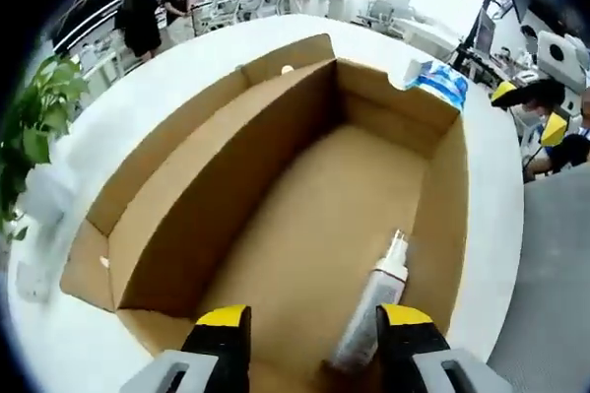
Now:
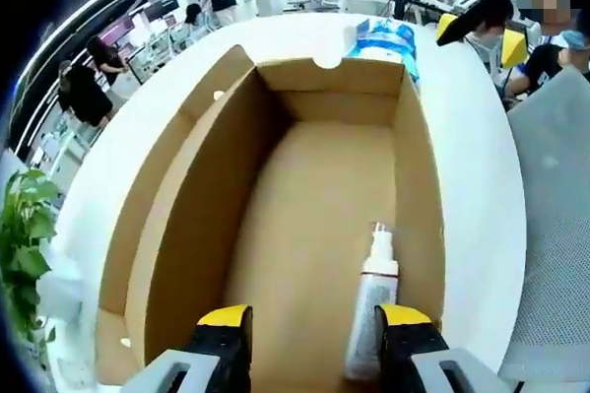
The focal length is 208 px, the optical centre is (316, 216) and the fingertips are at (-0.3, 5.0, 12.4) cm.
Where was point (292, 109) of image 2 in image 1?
[347, 111]
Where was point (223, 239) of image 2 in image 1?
[247, 203]
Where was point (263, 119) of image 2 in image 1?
[317, 109]
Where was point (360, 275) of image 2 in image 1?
[371, 272]
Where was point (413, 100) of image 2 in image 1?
[460, 145]
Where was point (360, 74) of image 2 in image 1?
[423, 105]
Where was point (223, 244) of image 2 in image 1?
[245, 208]
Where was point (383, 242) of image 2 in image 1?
[399, 249]
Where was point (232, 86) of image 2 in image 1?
[308, 67]
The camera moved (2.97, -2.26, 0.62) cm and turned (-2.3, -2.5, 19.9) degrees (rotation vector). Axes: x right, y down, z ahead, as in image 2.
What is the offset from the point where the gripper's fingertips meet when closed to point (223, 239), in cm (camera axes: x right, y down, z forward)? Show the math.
Same point in image 1: (247, 203)
Lens distortion: too large to triangulate
Depth ≈ 16.7 cm
Right of the camera ≈ -8.1 cm
Down from the camera ≈ 2.0 cm
Offset = (right, down, depth) − fingertips = (-8.1, 2.0, 16.7) − (-0.3, 5.0, 12.4) = (-7.8, -3.0, 4.3) cm
Would closing now pinch that exact spot? no
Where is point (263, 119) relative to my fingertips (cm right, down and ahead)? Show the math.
Same point in image 1: (317, 109)
Lens distortion: too large to triangulate
Depth ≈ 20.9 cm
Right of the camera ≈ -5.9 cm
Down from the camera ≈ -10.8 cm
Offset = (right, down, depth) − fingertips = (-5.9, -10.8, 20.9) − (-0.3, 5.0, 12.4) = (-5.6, -15.8, 8.5) cm
Would closing now pinch that exact spot? no
